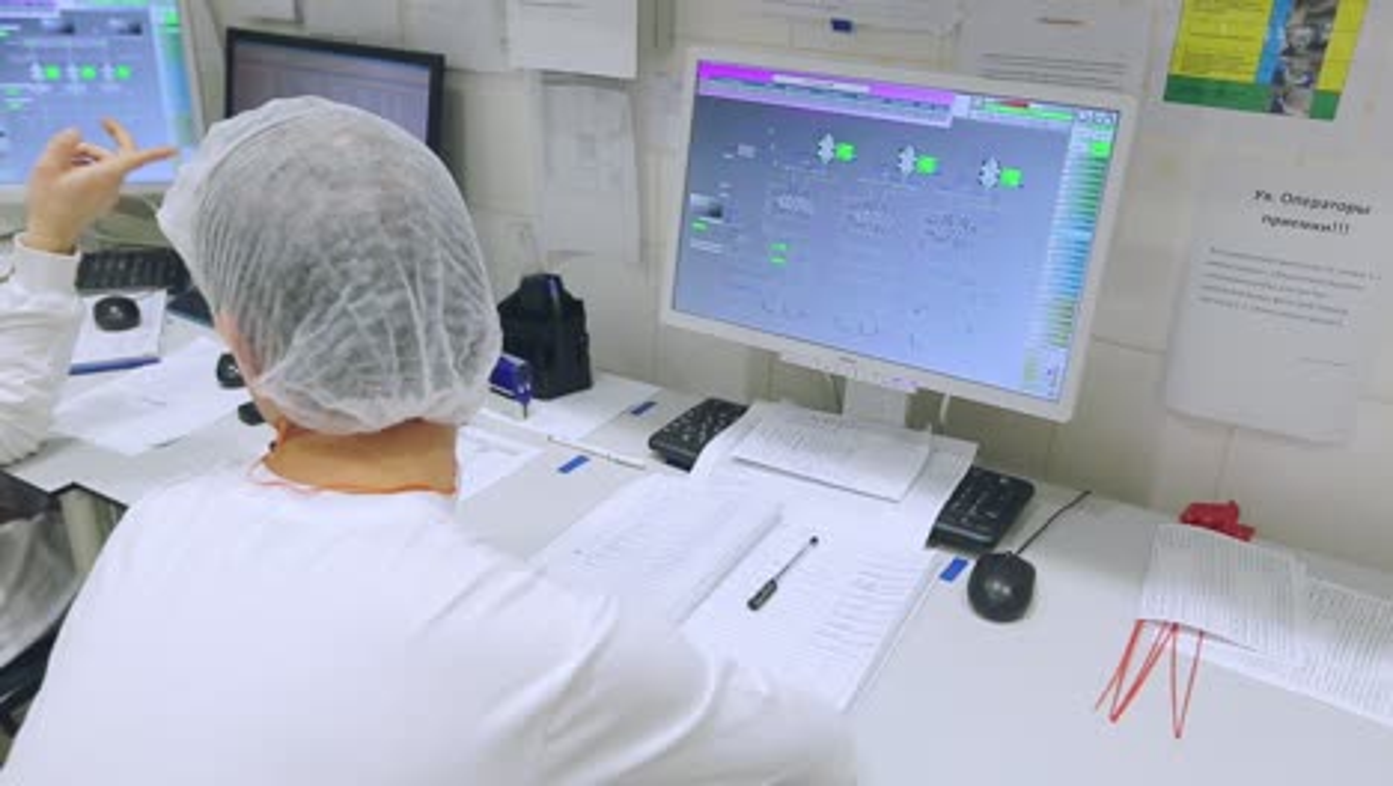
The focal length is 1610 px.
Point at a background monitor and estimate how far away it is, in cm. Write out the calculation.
Pixel: (900, 224)
Opposite edges: (686, 183), (1102, 260)
Size in the image = √((1102 - 686)² + (260 - 183)²) = 423 px
Real size ≈ 45.7 cm
Distance from the camera = focal length × real size / size in the image = 1610 × 45.7 / 423 = 173.9 cm
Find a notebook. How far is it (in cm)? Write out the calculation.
Pixel: (736, 561)
Opposite edges: (569, 528), (906, 617)
Size in the image = √((906 - 569)² + (617 - 528)²) = 349 px
Real size ≈ 35.7 cm
Distance from the camera = focal length × real size / size in the image = 1610 × 35.7 / 349 = 164.7 cm
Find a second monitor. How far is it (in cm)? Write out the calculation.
Pixel: (337, 78)
Opposite edges: (227, 58), (442, 96)
Size in the image = √((442 - 227)² + (96 - 58)²) = 218 px
Real size ≈ 30.4 cm
Distance from the camera = focal length × real size / size in the image = 1610 × 30.4 / 218 = 224.5 cm
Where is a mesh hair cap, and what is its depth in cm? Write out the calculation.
Pixel: (337, 266)
Opposite edges: (218, 123), (465, 418)
Size in the image = √((465 - 218)² + (418 - 123)²) = 385 px
Real size ≈ 30.8 cm
Distance from the camera = focal length × real size / size in the image = 1610 × 30.8 / 385 = 128.8 cm
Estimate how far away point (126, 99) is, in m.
2.295
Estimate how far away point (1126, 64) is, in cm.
171.1
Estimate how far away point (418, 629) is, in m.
1.205
